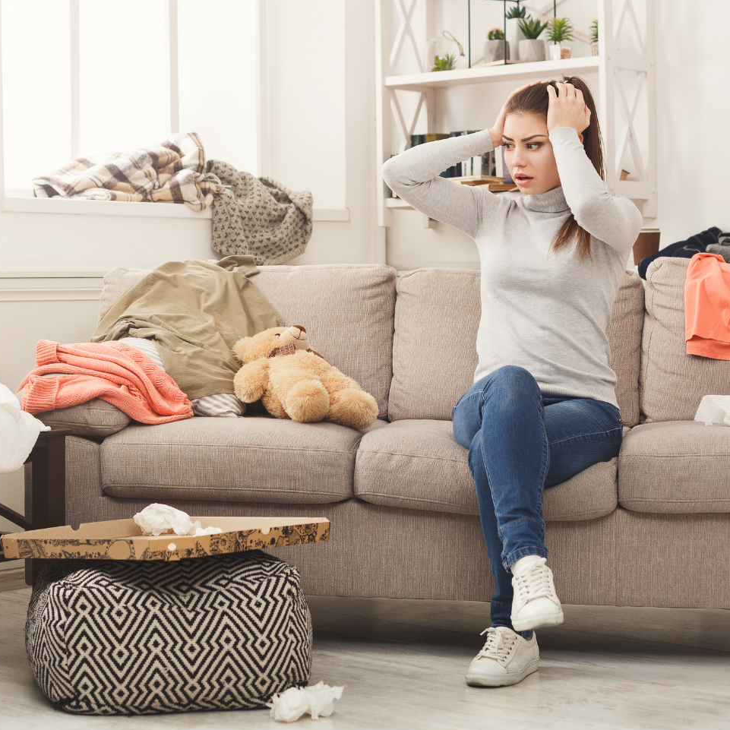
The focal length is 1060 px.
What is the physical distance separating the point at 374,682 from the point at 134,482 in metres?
0.67

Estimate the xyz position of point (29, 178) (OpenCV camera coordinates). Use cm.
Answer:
(-108, -60, 341)

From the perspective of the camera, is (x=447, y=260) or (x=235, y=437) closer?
(x=235, y=437)

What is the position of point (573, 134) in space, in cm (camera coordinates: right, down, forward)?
(41, -46, 209)

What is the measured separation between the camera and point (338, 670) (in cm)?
206

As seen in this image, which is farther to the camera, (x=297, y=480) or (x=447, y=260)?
(x=447, y=260)

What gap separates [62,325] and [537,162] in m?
1.54

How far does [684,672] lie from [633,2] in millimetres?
2271

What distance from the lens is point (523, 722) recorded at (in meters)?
1.73

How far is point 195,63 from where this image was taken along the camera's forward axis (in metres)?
3.79

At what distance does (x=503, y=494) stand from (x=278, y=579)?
418mm

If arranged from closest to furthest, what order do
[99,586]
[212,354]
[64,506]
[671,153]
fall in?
1. [99,586]
2. [64,506]
3. [212,354]
4. [671,153]

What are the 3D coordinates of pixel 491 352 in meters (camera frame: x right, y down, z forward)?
(0.26, -0.03, 2.17)

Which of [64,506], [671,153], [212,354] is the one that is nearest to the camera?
[64,506]

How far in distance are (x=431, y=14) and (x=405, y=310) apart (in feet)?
5.31

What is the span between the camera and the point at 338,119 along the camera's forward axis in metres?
3.83

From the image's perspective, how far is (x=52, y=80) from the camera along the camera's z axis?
11.3ft

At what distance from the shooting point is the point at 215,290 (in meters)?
2.77

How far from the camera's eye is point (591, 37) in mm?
3391

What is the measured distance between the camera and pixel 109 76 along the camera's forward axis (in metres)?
3.60

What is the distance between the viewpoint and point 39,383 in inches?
90.0

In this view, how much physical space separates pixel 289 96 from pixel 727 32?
1551mm
